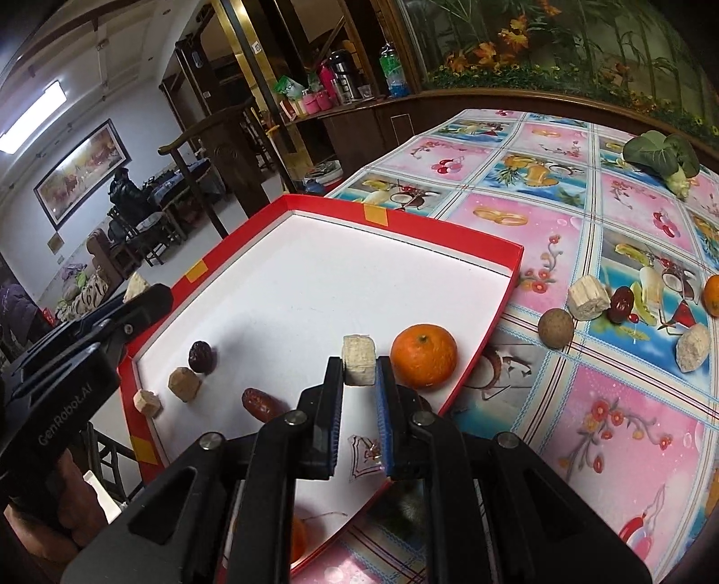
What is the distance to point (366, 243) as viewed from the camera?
233 millimetres

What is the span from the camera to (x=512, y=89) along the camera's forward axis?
789mm

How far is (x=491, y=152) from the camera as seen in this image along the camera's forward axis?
32.1 centimetres

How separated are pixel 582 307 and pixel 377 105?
1412mm

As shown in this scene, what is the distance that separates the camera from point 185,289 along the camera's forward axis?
9.69 inches

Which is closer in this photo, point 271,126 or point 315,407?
point 315,407

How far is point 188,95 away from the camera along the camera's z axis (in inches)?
112.37

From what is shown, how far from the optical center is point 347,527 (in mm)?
81

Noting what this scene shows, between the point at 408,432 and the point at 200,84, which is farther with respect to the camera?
the point at 200,84

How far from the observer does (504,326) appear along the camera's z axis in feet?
0.49

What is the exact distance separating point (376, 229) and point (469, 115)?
0.45m

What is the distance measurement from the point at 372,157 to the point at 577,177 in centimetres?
137.2

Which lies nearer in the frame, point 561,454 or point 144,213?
point 561,454

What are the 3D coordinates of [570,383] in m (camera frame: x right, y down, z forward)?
(0.115, 0.047, 0.110)

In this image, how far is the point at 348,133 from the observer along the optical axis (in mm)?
1388

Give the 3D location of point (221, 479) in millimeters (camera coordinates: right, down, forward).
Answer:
(-36, 48, 55)

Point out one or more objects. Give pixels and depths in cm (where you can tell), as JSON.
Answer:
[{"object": "orange", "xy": [423, 356], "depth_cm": 11.9}, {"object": "red tray", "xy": [489, 324]}]

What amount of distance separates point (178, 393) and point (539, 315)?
0.815ft
